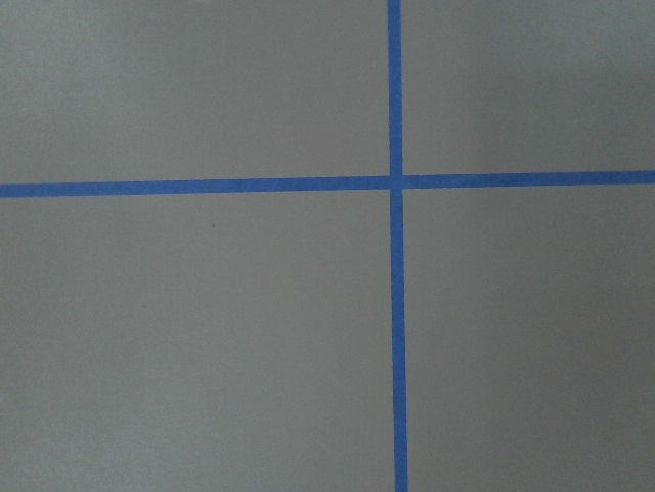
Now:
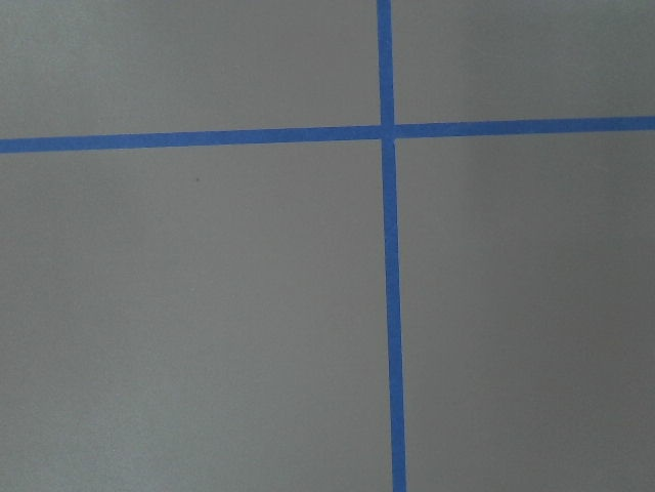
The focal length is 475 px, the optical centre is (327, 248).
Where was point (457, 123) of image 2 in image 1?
[463, 175]
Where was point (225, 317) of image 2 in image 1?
[237, 357]
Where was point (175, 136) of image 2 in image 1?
[193, 183]
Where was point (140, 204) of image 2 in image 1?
[159, 247]
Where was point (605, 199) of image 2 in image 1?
[605, 249]
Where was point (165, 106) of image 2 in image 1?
[184, 154]
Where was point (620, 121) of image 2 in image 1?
[620, 175]
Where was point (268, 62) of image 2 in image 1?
[283, 114]
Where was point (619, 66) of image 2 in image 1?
[619, 122]
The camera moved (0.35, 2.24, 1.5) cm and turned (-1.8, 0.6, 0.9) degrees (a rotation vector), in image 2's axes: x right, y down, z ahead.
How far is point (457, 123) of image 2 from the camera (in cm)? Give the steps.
In image 1: (463, 175)
Lens distortion: small
Corrected for the turn = (463, 175) rotated by (1.8, -0.6, -0.9) degrees = (457, 158)
Shift in y = 158 − 123 = 35 px
Pixels from centre = 158 − 248 = -90 px
Depth = (focal length × move down − pixels from centre × move ahead) / shift = (475 × 2.24 − (-90) × 1.5) / 35 = (1064 − (-135)) / 35 = 1199 / 35 = 34.3 cm
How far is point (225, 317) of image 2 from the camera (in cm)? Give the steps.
In image 1: (237, 357)
Lens distortion: small
Corrected for the turn = (237, 357) rotated by (1.8, -0.6, -0.9) degrees = (234, 343)
Shift in y = 343 − 317 = 26 px
Pixels from centre = 343 − 248 = 95 px
Depth = (focal length × move down − pixels from centre × move ahead) / shift = (475 × 2.24 − 95 × 1.5) / 26 = (1064 − 142.5) / 26 = 921.5 / 26 = 35.4 cm
